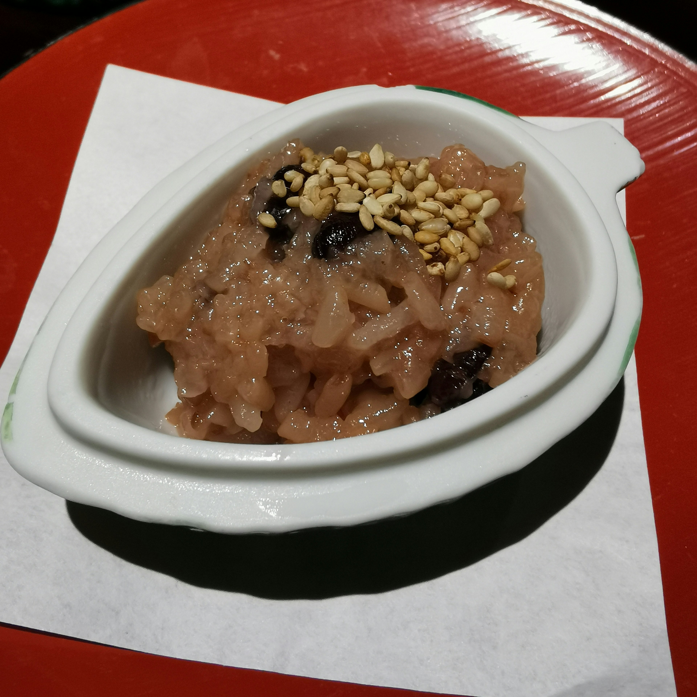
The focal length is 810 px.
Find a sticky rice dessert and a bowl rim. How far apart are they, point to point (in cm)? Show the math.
Sticky rice dessert: pixel (348, 297), depth ≈ 11.4 cm
Bowl rim: pixel (369, 445), depth ≈ 10.2 cm
Gap in the image plane ≈ 2.0 cm
Depth gap = 11.4 - 10.2 = 1.2 cm
Distance = sqrt(gap in the image plane^2 + depth gap^2) = sqrt(2.0^2 + 1.2^2) = 2.3 cm
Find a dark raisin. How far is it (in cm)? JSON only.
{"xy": [458, 378], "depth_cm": 11.5}
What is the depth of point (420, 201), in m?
0.123
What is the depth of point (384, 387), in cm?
11.8
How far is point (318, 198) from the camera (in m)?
0.119
